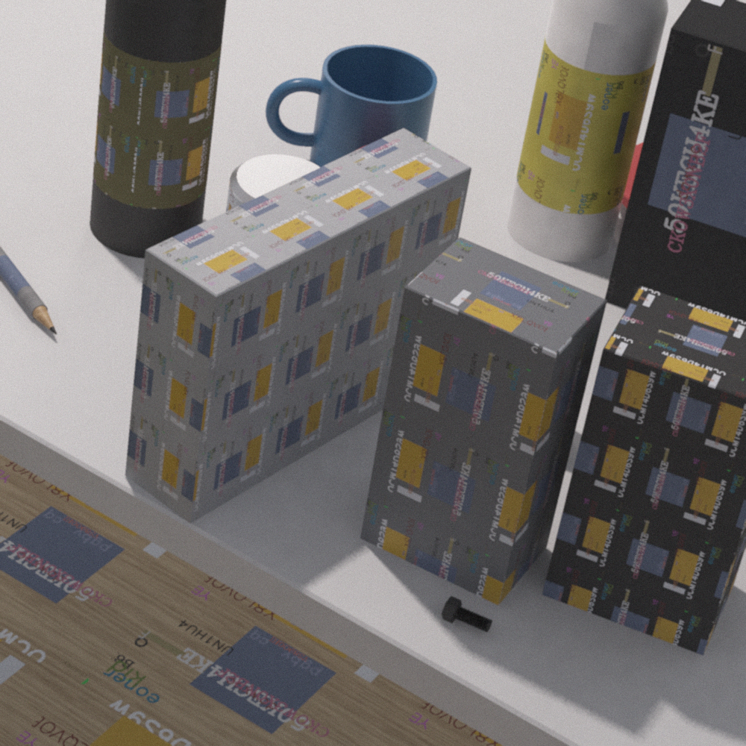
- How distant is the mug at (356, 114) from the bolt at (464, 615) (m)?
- Taking depth into account, the bolt at (464, 615) and the mug at (356, 114) are 0.44 meters apart.
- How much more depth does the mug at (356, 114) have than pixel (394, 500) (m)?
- How much farther the mug at (356, 114) is than pixel (394, 500) from the camera: 0.28 meters.
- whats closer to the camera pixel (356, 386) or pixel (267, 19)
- Of pixel (356, 386) and pixel (267, 19), the shallower in depth is pixel (356, 386).
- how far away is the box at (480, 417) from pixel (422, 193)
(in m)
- A straight line from pixel (422, 193) to the box at (480, 417) would be 0.16 meters long.
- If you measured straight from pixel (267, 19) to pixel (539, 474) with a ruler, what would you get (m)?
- The distance from pixel (267, 19) to pixel (539, 474) is 0.67 meters.
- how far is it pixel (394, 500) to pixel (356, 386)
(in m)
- Pixel (394, 500) and pixel (356, 386) sit about 0.11 meters from each other.
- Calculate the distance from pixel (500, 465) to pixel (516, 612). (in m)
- Measured point to point, pixel (500, 465) and pixel (516, 612) are 0.10 meters apart.
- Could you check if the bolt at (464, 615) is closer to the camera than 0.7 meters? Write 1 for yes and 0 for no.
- 0
